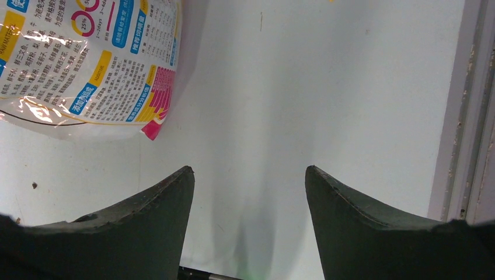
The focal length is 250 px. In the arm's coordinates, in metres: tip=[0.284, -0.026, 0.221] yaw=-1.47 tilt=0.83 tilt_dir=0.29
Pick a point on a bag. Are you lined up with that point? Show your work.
Bag: pixel (90, 49)
Where the gripper would land if lowered straight down: (281, 141)
Error right in the image ≈ -0.133 m
Error up in the image ≈ 0.088 m
Image right, in the arm's axes = (cos(yaw), sin(yaw)) = (cos(-1.47), sin(-1.47)) = (0.101, -0.995)
Image up, in the arm's axes = (-sin(yaw), cos(yaw)) = (0.995, 0.101)
Move = error right × image right + error up × image up = -0.133 × (0.101, -0.995) + 0.088 × (0.995, 0.101) = (0.074, 0.141) m
New position = tip + move = (0.284, -0.026) + (0.074, 0.141) = (0.358, 0.115) m
Length of the move = √(0.074² + 0.141²) = 0.159 m
Lined up (within 0.02 m)? 0.159 ≥ 0.02, so no
